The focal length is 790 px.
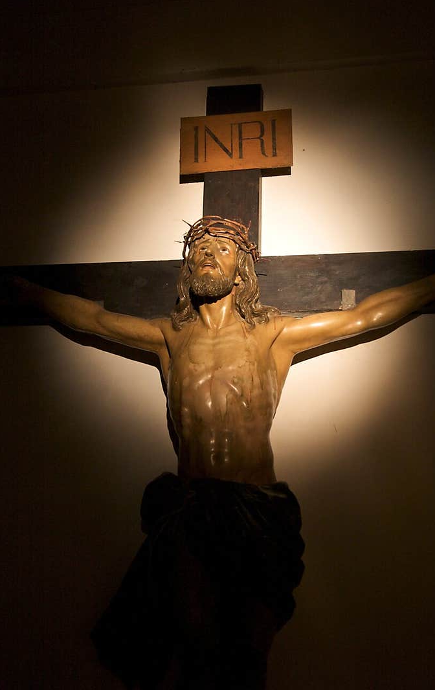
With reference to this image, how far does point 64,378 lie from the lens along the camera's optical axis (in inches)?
129

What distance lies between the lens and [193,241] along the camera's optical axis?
3.04 metres

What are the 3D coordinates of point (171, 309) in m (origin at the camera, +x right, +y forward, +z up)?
(-0.18, 3.16, 0.14)

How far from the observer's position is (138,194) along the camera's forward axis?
11.2ft

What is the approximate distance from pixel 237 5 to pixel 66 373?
70.6 inches

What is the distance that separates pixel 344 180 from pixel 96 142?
111 cm

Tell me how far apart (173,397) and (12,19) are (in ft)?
6.69

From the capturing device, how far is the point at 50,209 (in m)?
3.47

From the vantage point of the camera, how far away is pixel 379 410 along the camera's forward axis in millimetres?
3035

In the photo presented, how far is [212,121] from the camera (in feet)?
10.8

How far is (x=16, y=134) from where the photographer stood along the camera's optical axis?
3.57 m

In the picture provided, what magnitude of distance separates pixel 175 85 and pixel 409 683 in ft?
8.55

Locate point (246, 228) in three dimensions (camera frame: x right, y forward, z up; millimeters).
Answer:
(113, 3089, 455)

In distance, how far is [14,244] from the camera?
3.46 meters

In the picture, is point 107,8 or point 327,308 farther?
point 107,8

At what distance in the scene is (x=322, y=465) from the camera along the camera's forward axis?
3038mm

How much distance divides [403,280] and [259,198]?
0.67 metres

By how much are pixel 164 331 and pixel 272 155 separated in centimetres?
87

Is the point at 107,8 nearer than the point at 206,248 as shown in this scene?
No

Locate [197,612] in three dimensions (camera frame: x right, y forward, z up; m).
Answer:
(-0.07, 2.54, -0.86)
